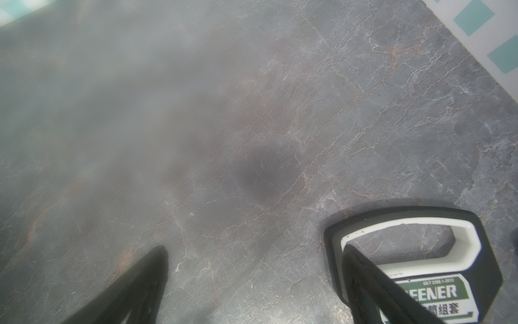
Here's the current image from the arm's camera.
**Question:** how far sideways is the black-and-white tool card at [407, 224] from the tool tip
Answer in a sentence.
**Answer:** The lateral offset of the black-and-white tool card at [407, 224] from the gripper fingertips is 143 millimeters right.

